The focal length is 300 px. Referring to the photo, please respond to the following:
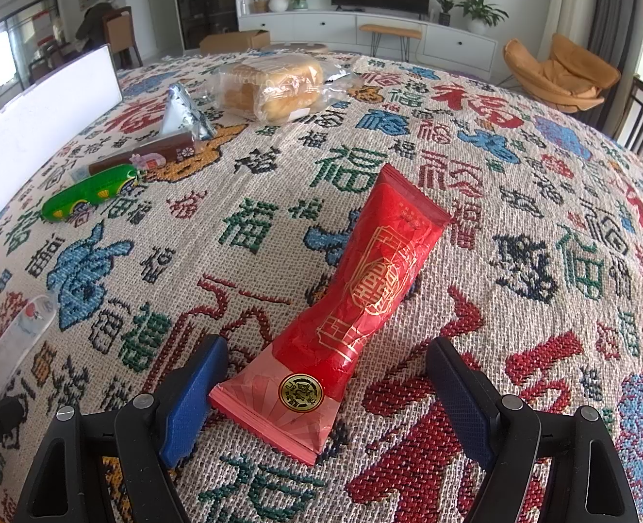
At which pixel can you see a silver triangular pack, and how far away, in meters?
[180,111], 0.205 meters

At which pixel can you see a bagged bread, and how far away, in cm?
(274, 82), 20.8 cm

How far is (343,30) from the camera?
204.0 centimetres

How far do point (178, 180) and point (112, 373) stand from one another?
140mm

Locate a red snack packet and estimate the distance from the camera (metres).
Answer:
(352,308), 0.101 metres

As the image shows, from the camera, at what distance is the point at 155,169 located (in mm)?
207

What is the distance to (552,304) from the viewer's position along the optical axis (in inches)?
5.02

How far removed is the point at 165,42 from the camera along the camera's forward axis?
104.37 inches

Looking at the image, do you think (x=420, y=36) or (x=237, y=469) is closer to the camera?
(x=237, y=469)

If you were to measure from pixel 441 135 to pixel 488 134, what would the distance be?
0.061 meters

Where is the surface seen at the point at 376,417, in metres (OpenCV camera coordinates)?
(0.021, 0.059, 0.101)

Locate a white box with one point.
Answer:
(22, 133)

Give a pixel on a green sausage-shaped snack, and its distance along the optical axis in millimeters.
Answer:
(90, 192), 169 millimeters

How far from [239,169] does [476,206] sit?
160mm

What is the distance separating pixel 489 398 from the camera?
2.73 inches

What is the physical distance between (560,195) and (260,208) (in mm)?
236

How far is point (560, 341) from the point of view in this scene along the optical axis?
0.115 meters

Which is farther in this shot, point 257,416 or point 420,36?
point 420,36

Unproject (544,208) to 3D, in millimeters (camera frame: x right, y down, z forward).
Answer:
(166, -39, 175)

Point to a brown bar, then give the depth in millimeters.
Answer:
(143, 158), 191 millimeters

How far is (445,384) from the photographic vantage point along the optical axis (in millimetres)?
90

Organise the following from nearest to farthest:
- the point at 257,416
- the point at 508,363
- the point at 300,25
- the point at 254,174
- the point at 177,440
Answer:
the point at 177,440 → the point at 257,416 → the point at 508,363 → the point at 254,174 → the point at 300,25

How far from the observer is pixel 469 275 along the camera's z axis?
5.56 inches
